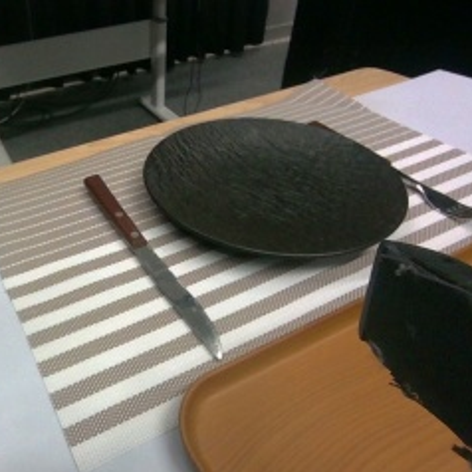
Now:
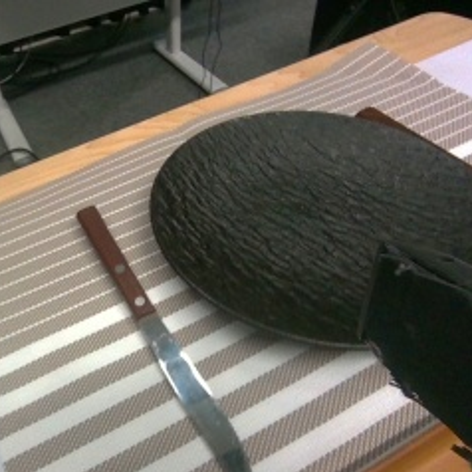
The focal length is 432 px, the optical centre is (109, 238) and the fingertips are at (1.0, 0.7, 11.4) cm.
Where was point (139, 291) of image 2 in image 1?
[134, 229]
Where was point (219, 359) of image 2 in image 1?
[197, 274]
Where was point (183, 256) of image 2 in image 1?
[170, 204]
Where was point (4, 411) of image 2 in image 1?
[26, 305]
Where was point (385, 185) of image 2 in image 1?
[323, 168]
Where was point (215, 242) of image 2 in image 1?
[194, 199]
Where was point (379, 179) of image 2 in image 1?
[319, 165]
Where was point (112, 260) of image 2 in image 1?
[113, 209]
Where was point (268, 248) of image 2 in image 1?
[234, 205]
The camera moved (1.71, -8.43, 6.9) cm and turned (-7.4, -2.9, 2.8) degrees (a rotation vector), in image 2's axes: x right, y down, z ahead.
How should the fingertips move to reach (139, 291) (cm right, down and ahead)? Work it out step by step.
Match in image 1: (134, 229)
Lens distortion: small
With the camera's turn undone = (134, 229) rotated by (7.4, 2.9, -2.8) degrees = (155, 171)
Parallax in y = 171 - 291 = -120 px
Pixels from centre = 171 - 238 = -67 px
Depth = (focal length * move down - pixels from centre * move ahead) / parallax = (432 * (-8.43) - (-67) * 6.9) / (-120) = (-3641.76 - (-462.3)) / (-120) = -3179.46 / (-120) = 26.5 cm
Right of the camera = (x - centre x) * depth / focal length = (139 - 109) * 26.5 / 432 = 1.8 cm
Down from the camera = (y - centre y) * depth / focal length = (291 - 238) * 26.5 / 432 = 3.3 cm
Offset = (right, down, depth) - fingertips = (1.8, 3.3, 26.5) - (1.0, 0.7, 11.4) = (0.8, 2.6, 15.1) cm
Is that point where the fingertips would close? no
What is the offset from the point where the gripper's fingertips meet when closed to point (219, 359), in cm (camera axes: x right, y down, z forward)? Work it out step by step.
Match in image 1: (197, 274)
Lens distortion: small
With the camera's turn undone = (197, 274) rotated by (7.4, 2.9, -2.8) degrees = (220, 213)
Parallax in y = 213 - 359 = -146 px
Pixels from centre = 213 - 238 = -25 px
Depth = (focal length * move down - pixels from centre * move ahead) / parallax = (432 * (-8.43) - (-25) * 6.9) / (-146) = (-3641.76 - (-172.5)) / (-146) = -3469.26 / (-146) = 23.8 cm
Right of the camera = (x - centre x) * depth / focal length = (219 - 109) * 23.8 / 432 = 6.1 cm
Down from the camera = (y - centre y) * depth / focal length = (359 - 238) * 23.8 / 432 = 6.7 cm
Offset = (right, down, depth) - fingertips = (6.1, 6.7, 23.8) - (1.0, 0.7, 11.4) = (5.1, 6.0, 12.4) cm
Is that point where the fingertips would close? no
